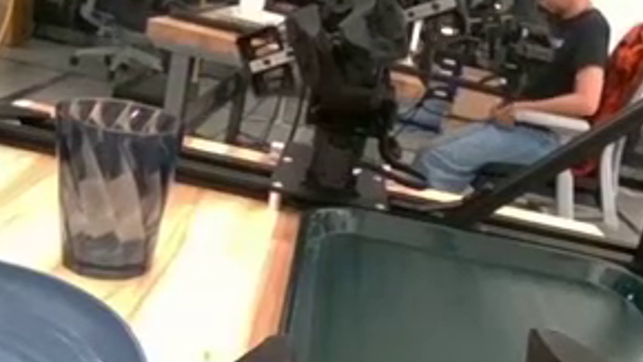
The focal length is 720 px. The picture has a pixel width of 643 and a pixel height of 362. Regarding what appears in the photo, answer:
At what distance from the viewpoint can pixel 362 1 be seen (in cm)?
57.5

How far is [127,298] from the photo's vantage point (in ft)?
1.655

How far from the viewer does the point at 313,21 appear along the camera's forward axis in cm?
58.7

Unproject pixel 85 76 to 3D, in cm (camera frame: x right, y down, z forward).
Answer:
(-137.1, -59.8, 426.9)

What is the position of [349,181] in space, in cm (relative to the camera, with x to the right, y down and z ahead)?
(3.0, 0.1, 76.5)

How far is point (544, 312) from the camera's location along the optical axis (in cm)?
62.7

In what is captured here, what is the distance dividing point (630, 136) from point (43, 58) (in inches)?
167.36

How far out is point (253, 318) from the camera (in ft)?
1.681

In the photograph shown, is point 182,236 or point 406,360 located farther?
point 182,236

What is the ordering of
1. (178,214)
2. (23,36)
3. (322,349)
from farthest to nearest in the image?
(23,36), (178,214), (322,349)

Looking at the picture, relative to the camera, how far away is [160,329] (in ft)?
1.554

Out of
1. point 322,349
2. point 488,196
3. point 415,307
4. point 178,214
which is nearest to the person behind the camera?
point 322,349

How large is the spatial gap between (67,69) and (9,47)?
1.187 ft

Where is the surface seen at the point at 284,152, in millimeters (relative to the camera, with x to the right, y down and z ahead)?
(-41, -31, 820)

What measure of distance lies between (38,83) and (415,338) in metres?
3.885

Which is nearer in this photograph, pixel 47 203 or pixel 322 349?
pixel 322 349

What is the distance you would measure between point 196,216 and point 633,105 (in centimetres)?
44.7

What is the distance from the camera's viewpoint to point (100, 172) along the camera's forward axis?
50.2 cm

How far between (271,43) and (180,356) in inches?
11.59

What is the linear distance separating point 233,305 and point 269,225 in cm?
17.7

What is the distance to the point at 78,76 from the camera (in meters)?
4.240

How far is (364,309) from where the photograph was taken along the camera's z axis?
1.831 feet

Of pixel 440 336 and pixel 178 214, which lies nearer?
pixel 440 336
